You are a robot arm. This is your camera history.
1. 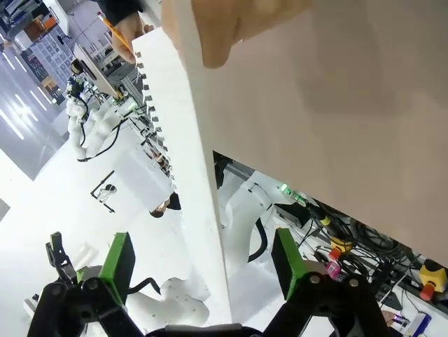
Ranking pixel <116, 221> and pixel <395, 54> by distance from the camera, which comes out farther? pixel <116, 221>
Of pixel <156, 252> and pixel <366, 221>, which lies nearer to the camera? pixel <366, 221>
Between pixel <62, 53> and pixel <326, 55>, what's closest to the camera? pixel <326, 55>
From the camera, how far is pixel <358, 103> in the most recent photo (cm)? 23.7 centimeters
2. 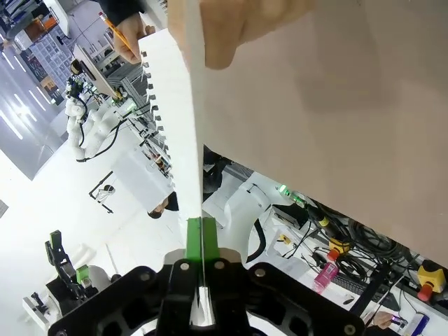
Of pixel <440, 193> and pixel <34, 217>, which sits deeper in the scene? pixel <34, 217>
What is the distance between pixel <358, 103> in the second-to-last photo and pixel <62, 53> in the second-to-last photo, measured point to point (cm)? 449.5 centimeters
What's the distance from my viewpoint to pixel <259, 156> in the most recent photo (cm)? 56.1 centimeters
